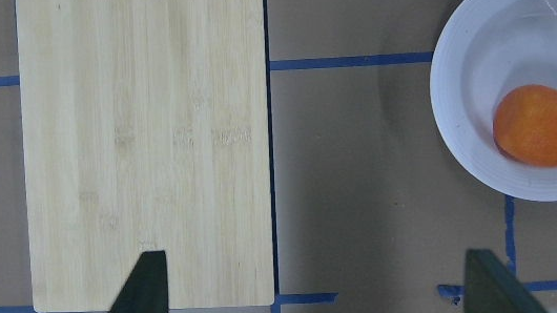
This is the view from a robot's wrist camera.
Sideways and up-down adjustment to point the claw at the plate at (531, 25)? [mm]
Right by 235 mm and up by 82 mm.
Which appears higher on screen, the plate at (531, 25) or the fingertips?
The plate at (531, 25).
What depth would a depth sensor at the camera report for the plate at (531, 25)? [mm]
473 mm.
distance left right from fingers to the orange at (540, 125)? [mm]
Right by 218 mm.
